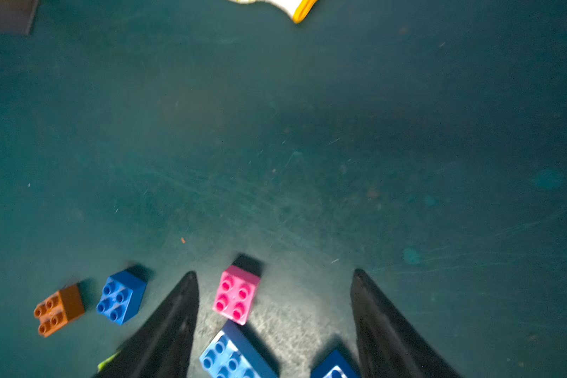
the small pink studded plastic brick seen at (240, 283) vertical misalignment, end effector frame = Down: 0.096 m.
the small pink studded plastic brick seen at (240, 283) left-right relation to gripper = Left.
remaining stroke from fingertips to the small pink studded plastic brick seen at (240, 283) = 0.081 m.
